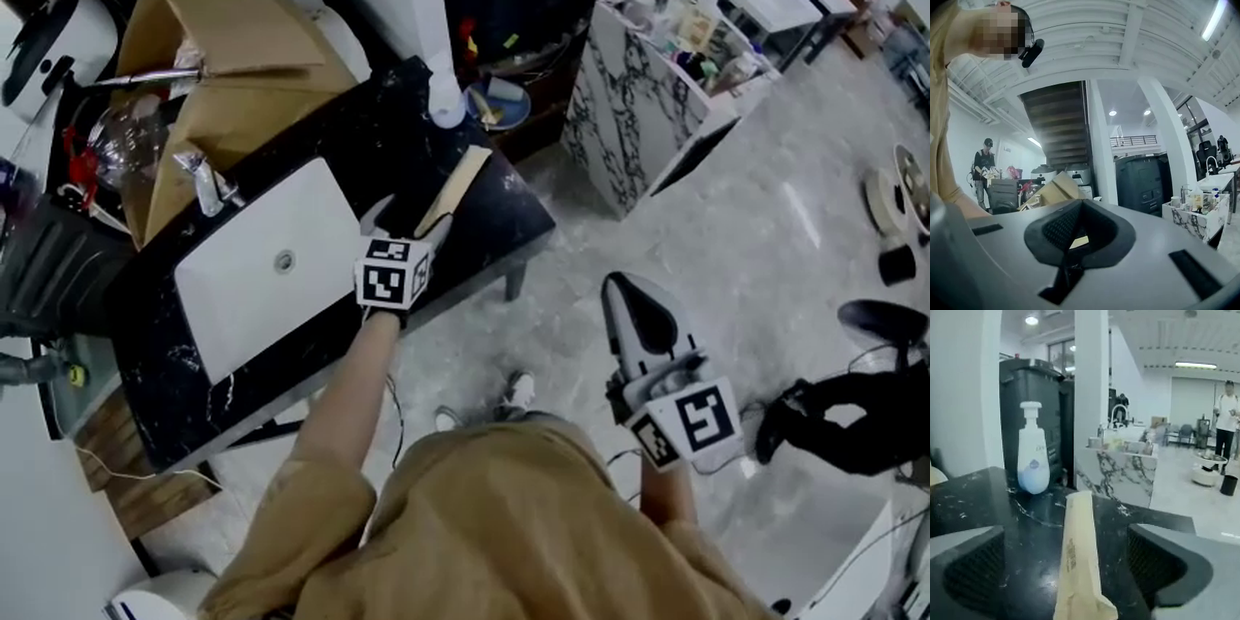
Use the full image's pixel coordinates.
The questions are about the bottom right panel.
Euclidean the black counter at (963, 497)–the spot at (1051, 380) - 1.012m
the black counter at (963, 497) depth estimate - 0.260m
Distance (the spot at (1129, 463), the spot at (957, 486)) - 0.761m
